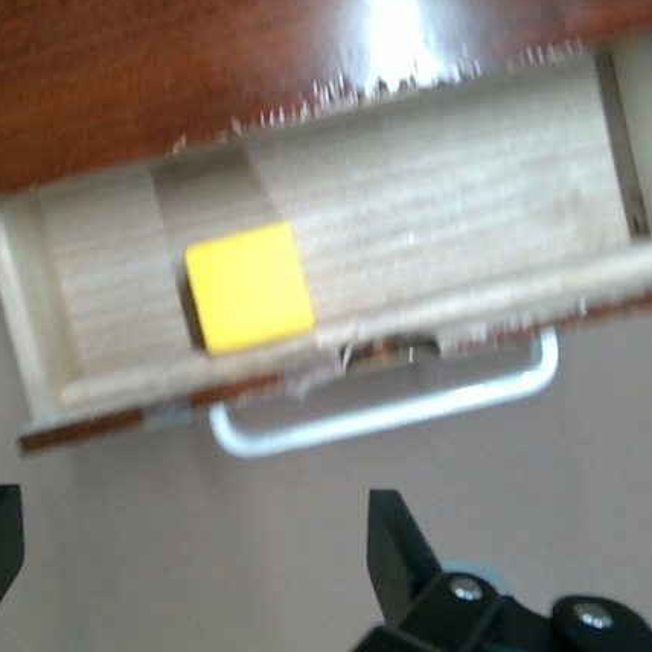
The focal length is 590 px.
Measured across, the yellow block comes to five centimetres.
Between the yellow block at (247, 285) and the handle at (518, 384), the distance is thirteen centimetres.
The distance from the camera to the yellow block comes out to twenty-six centimetres.
